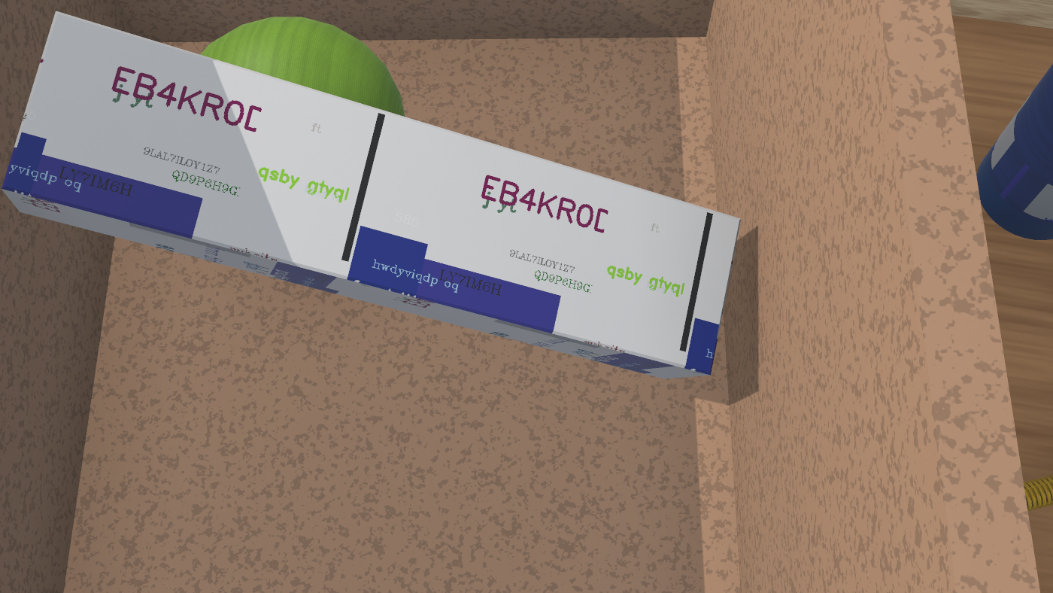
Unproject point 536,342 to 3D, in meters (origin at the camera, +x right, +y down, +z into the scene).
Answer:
(0.003, 0.014, 0.360)

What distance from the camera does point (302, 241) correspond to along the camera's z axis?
1.032ft

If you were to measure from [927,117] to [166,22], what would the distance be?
344mm

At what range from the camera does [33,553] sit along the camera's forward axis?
37.7 centimetres

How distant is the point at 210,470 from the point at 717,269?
196mm

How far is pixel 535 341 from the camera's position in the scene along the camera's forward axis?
357 millimetres

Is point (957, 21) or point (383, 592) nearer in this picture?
point (383, 592)

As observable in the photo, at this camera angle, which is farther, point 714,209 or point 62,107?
point 714,209

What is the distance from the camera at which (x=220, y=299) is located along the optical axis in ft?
1.439

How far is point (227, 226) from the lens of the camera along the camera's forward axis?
12.17 inches

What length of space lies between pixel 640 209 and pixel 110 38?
0.155 metres

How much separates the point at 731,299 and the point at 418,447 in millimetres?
124

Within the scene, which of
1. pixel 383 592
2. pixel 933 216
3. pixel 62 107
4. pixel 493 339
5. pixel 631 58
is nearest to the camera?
pixel 933 216

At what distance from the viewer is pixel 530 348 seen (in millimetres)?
429

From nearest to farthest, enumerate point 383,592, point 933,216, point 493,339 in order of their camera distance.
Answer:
point 933,216
point 383,592
point 493,339

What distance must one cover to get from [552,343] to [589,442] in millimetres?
74

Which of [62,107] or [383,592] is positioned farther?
[383,592]

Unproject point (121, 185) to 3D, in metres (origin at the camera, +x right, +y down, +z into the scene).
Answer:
(-0.106, -0.029, 0.302)

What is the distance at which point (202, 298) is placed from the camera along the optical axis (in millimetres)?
439

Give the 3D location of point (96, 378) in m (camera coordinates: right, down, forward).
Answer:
(-0.159, 0.030, 0.428)

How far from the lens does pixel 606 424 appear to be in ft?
1.370

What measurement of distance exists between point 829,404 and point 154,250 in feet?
0.925

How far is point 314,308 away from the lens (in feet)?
1.431
